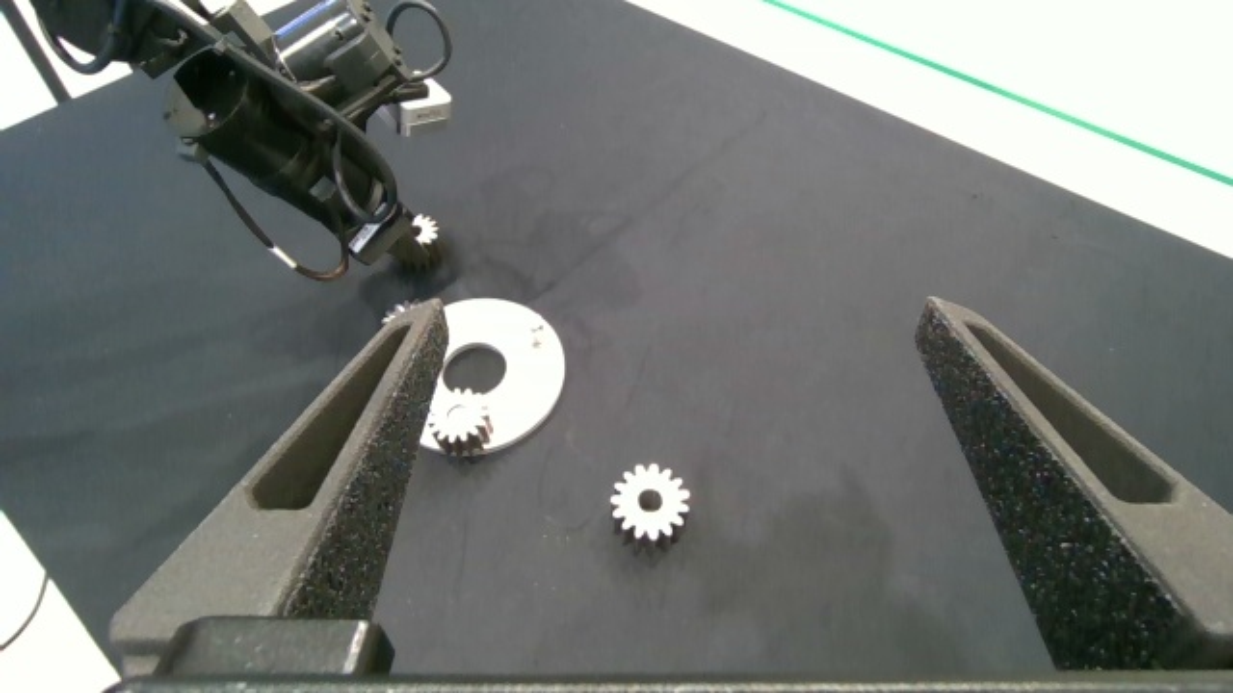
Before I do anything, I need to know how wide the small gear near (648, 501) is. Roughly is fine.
Approx. 48 mm.
